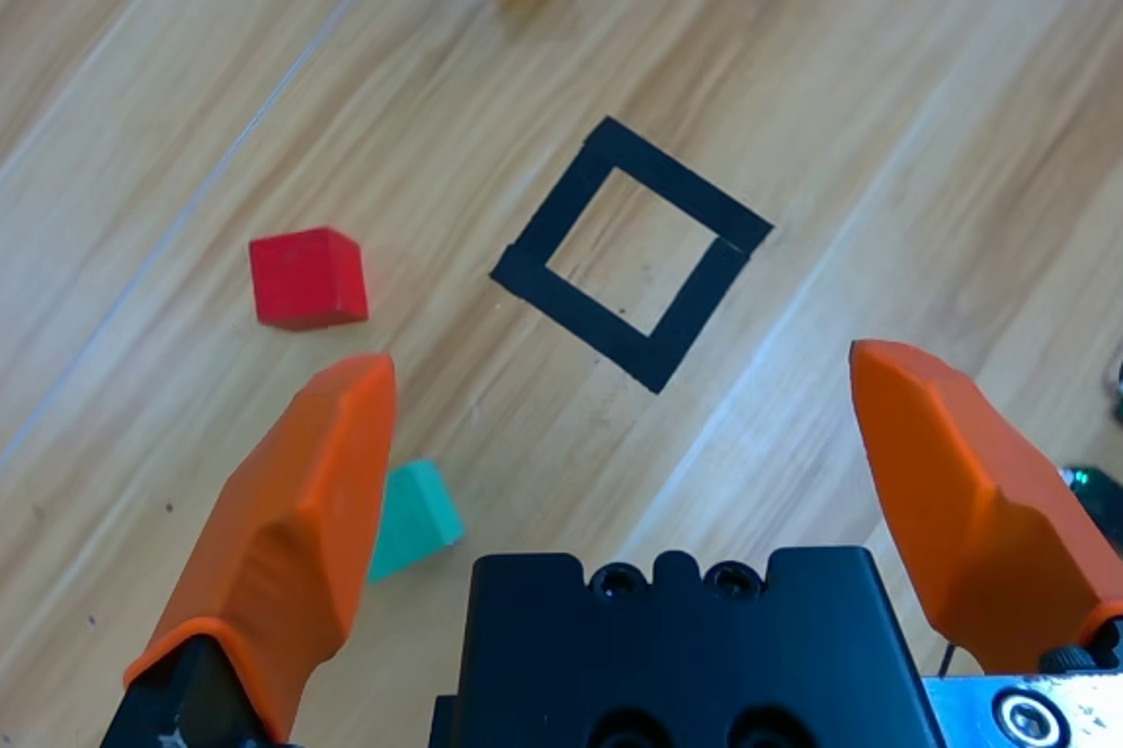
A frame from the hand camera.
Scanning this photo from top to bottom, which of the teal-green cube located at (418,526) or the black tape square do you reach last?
the teal-green cube
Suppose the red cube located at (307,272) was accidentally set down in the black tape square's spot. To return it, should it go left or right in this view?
left
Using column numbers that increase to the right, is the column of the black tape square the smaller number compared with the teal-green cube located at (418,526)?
no
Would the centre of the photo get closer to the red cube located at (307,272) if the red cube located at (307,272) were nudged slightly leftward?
no
